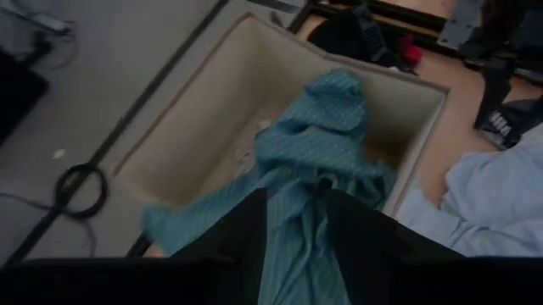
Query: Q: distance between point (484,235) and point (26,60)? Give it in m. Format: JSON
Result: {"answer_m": 2.475}
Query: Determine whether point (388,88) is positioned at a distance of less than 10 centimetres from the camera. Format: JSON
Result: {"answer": false}
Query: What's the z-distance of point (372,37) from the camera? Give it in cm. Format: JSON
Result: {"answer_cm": 55.4}
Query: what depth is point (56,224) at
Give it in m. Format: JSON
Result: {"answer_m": 1.313}
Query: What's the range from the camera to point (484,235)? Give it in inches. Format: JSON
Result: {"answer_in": 14.7}
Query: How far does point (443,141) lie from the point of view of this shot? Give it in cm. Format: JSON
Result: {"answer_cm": 48.6}
